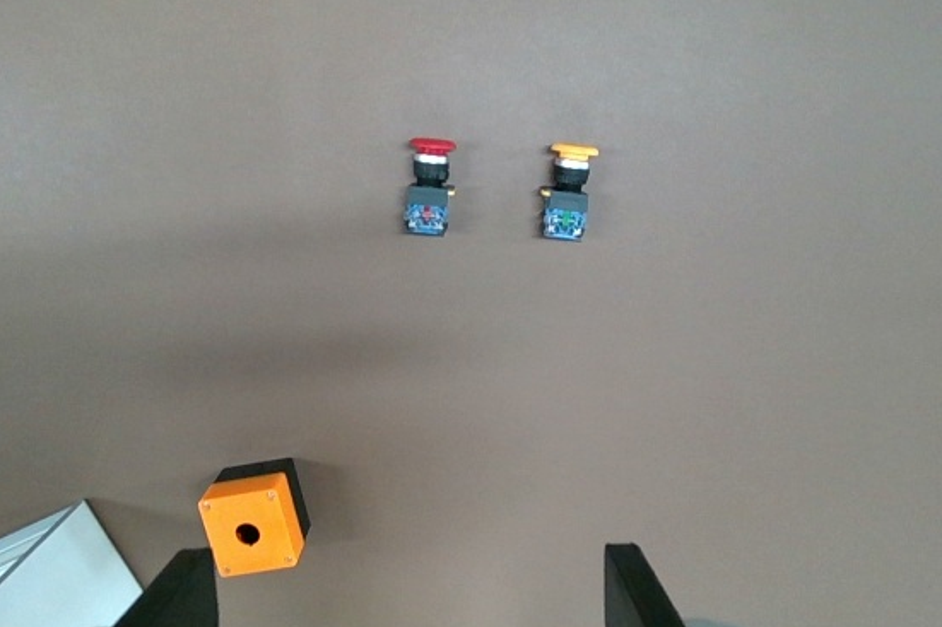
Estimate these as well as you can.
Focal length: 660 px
<question>How far are the fingers' ends from the red-capped button (centimetres)?</question>
<answer>41.7cm</answer>
